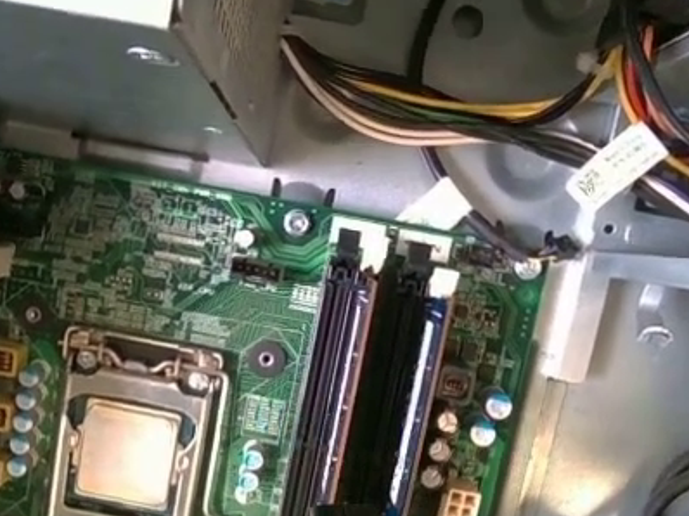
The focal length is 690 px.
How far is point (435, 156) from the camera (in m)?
0.21
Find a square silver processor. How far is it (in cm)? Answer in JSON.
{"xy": [125, 452], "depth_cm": 21.5}
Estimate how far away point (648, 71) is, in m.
0.14
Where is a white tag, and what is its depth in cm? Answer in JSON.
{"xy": [632, 153], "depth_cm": 17.8}
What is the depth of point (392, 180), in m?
0.22
